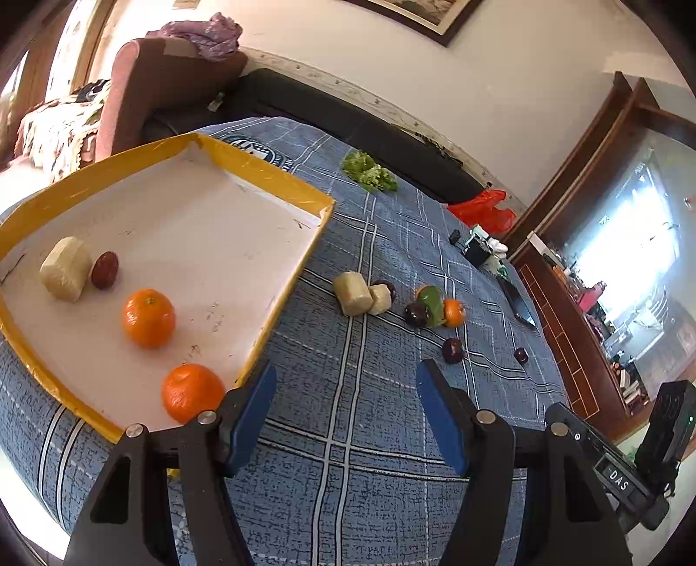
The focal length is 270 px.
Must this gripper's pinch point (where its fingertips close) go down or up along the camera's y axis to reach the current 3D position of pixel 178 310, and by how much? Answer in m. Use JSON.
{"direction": "up", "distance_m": 0.023}

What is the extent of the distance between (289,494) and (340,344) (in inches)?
5.11

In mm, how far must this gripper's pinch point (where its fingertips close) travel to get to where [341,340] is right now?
96

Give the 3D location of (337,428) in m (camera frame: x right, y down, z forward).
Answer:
(-0.006, 0.092, 0.165)

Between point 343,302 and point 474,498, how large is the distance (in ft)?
0.67

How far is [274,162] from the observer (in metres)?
0.40

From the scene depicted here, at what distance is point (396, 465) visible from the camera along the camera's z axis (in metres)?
0.16

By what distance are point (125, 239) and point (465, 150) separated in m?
1.91

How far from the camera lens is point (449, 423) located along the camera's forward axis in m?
0.07

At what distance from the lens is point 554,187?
1259mm

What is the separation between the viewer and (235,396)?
0.263 feet

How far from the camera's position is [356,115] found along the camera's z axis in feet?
4.34

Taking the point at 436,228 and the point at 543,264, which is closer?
the point at 436,228

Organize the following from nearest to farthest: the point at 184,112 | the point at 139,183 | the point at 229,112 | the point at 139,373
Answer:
1. the point at 139,373
2. the point at 139,183
3. the point at 184,112
4. the point at 229,112

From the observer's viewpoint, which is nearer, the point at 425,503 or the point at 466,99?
the point at 425,503

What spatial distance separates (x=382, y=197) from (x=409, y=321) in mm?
340

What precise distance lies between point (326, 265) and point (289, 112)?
1.46m

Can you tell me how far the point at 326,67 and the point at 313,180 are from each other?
154.1 cm

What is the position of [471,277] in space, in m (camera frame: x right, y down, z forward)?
(0.239, -0.030, 0.473)

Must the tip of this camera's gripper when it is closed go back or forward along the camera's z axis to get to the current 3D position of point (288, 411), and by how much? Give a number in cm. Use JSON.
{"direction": "forward", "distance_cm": 2.8}

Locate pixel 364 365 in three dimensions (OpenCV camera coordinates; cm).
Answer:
(1.5, 6.0, 22.0)

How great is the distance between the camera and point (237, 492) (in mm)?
104

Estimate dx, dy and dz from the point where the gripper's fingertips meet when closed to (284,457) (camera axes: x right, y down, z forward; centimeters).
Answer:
(-3.6, 6.1, 0.2)

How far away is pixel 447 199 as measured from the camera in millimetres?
1518

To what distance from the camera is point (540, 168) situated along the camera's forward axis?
1.46 m

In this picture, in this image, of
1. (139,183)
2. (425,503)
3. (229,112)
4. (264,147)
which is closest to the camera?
(425,503)

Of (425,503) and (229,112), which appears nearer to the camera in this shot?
(425,503)
